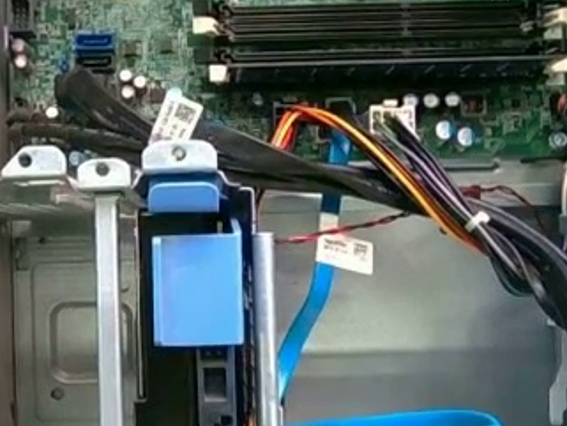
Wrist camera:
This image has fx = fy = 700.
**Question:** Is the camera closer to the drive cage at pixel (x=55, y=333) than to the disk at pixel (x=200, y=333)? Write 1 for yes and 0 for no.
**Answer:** 0

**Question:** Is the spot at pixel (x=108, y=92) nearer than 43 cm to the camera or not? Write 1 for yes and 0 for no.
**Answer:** 1

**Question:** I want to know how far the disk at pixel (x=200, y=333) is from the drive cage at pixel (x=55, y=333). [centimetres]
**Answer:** 16.8 cm

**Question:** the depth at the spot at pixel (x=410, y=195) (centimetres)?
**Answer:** 26.1 cm

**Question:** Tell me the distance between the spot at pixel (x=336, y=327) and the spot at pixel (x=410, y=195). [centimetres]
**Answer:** 9.1 cm

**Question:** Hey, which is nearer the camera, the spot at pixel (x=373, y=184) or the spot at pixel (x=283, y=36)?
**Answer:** The spot at pixel (x=373, y=184)

